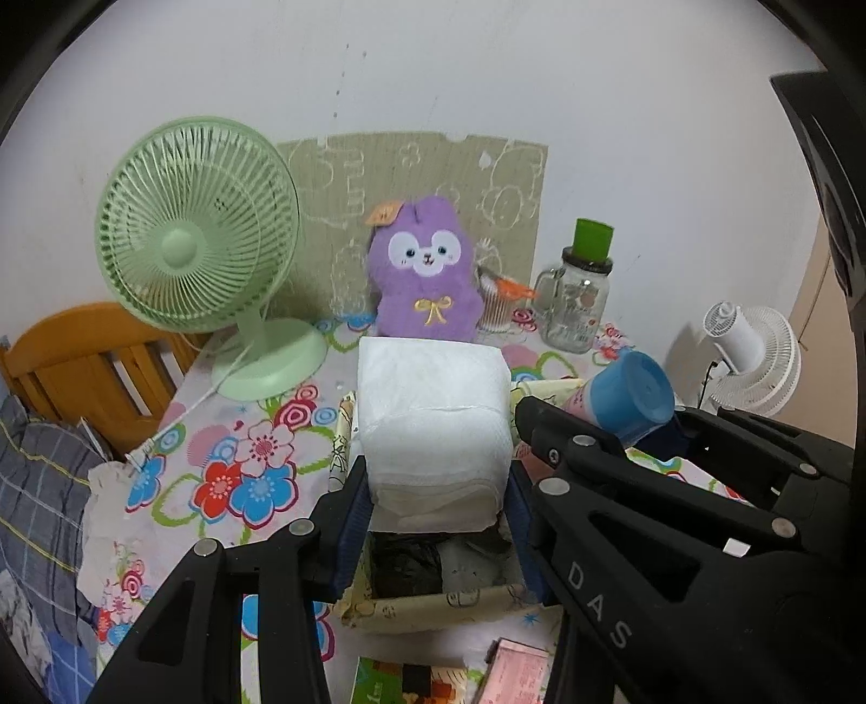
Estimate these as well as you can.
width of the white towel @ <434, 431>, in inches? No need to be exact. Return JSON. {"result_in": 2}
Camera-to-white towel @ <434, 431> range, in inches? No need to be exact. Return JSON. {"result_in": 4}
